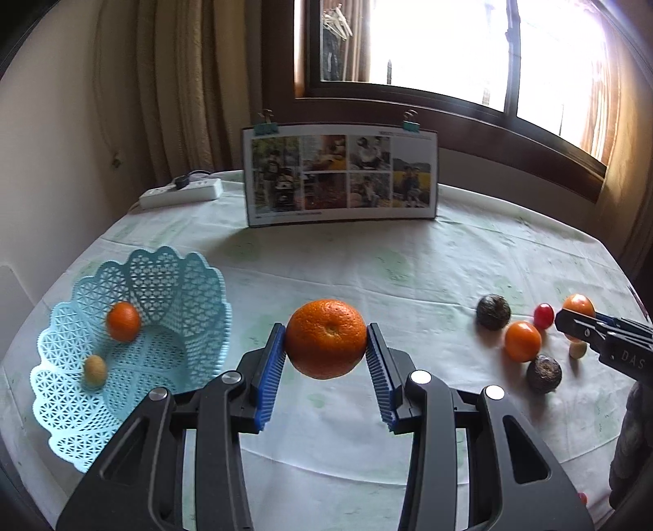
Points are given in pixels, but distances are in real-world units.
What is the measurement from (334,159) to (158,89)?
2.249 feet

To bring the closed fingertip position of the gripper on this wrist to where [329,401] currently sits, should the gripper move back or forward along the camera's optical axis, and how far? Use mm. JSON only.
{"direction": "forward", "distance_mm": 32}

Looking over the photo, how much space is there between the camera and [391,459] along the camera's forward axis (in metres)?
0.13

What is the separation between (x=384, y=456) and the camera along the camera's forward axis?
128 millimetres

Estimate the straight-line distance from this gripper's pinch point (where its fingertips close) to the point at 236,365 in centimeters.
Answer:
9.9

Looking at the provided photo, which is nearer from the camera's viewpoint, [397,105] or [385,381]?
[385,381]

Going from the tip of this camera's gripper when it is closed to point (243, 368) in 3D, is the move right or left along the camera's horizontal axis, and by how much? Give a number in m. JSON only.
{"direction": "left", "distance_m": 0.029}

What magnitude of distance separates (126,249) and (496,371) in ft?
1.65

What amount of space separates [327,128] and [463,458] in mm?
390

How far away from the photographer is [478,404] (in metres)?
0.06

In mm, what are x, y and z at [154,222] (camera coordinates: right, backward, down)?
(-303, -367, -79)

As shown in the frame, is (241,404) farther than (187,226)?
No

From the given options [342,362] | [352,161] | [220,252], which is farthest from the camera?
[352,161]

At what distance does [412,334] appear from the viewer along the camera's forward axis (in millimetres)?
209

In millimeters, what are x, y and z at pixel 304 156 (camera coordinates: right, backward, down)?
(-27, -321, -152)

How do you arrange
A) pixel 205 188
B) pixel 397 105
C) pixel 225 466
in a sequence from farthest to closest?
pixel 397 105 → pixel 205 188 → pixel 225 466

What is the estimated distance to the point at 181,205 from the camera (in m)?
0.42

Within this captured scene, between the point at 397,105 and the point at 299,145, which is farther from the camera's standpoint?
the point at 397,105

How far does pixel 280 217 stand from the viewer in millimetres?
348

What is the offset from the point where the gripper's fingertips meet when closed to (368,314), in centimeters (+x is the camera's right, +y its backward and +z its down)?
(4.1, -9.6, 0.9)

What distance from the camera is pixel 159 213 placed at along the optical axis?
395mm

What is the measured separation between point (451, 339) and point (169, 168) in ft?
2.92

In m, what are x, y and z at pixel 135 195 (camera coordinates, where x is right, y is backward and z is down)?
(-0.636, -0.642, -0.242)

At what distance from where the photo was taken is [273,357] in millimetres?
91

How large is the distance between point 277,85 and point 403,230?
0.64m

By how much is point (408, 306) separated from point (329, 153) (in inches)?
9.00

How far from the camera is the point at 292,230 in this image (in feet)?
1.12
